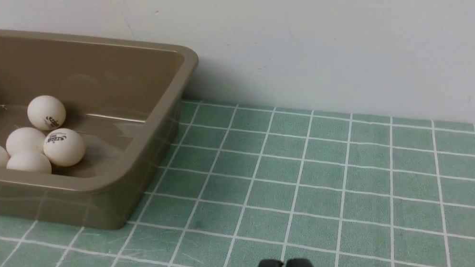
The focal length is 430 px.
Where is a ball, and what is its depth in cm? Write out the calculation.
Location: (46, 108)
Endpoints: (46, 95), (46, 130)
Apparent size = 130 - 95 = 35 px
Physical size ≈ 3.9 cm
Distance = focal length · physical size / apparent size = 430 · 3.9 / 35 = 47.9 cm
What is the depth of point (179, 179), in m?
0.456
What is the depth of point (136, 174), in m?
0.396
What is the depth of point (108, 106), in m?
0.525
